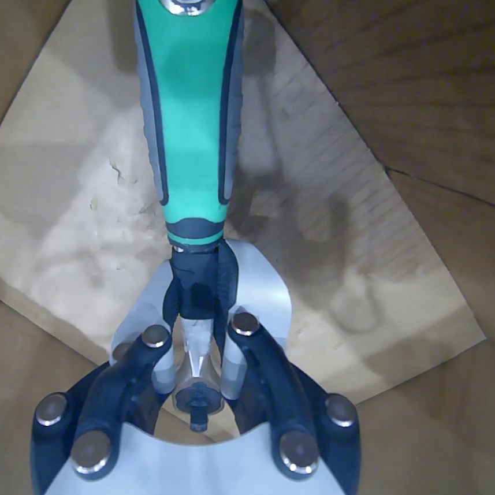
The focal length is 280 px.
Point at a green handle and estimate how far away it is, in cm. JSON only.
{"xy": [190, 59], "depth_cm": 6.5}
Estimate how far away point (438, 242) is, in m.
0.14
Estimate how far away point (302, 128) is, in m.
0.12
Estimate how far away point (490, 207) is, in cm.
8.0
